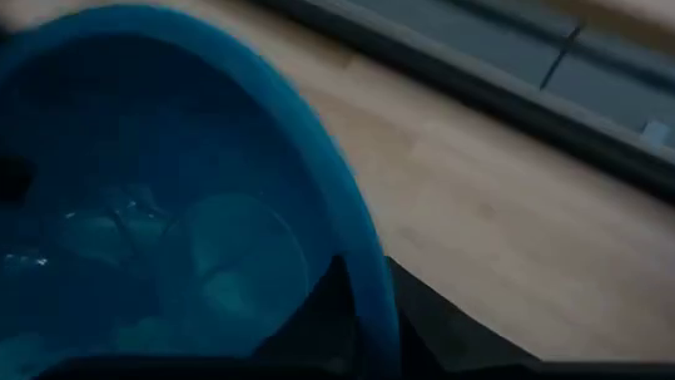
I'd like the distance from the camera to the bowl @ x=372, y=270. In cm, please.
7.8 cm.
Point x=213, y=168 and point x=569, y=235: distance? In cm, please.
23.1 cm.
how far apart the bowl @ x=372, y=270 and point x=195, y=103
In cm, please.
7.5 cm.
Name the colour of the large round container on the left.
The large round container is blue.
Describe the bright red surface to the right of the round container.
The surface is light tan, not red.
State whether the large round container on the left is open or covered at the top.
It is open at the top.
